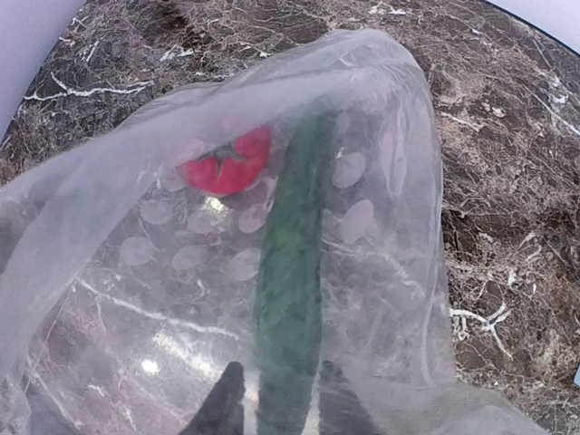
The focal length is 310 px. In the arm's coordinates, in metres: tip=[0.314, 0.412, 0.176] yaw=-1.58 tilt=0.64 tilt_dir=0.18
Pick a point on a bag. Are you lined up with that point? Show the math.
Bag: at (130, 266)
Where the gripper would land, going straight down: (308, 318)
Offset right in the image ~ -0.162 m
Offset up in the image ~ 0.039 m
Image right, in the arm's axes = (cos(yaw), sin(yaw)) = (cos(-1.58), sin(-1.58)) = (-0.009, -1.000)
Image up, in the arm's axes = (-sin(yaw), cos(yaw)) = (1.000, -0.009)
Move = offset right * image right + offset up * image up = -0.162 * (-0.009, -1.000) + 0.039 * (1.000, -0.009) = (0.040, 0.162) m
Target = tip + move = (0.314, 0.412) + (0.040, 0.162) = (0.354, 0.574) m
Distance to move = sqrt(0.040**2 + 0.162**2) = 0.167 m
Lined up (within 0.02 m)? 0.167 >= 0.02, so no
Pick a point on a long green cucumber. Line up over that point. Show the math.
Long green cucumber: at (288, 299)
Where the gripper would land, going straight down: (308, 318)
Offset right in the image ~ -0.015 m
Offset up in the image ~ 0.016 m
Image right, in the arm's axes = (cos(yaw), sin(yaw)) = (cos(-1.58), sin(-1.58)) = (-0.009, -1.000)
Image up, in the arm's axes = (-sin(yaw), cos(yaw)) = (1.000, -0.009)
Move = offset right * image right + offset up * image up = -0.015 * (-0.009, -1.000) + 0.016 * (1.000, -0.009) = (0.016, 0.015) m
Target = tip + move = (0.314, 0.412) + (0.016, 0.015) = (0.330, 0.427) m
Distance to move = sqrt(0.016**2 + 0.015**2) = 0.022 m
Lined up before the move (within 0.02 m)? 0.022 >= 0.02, so no
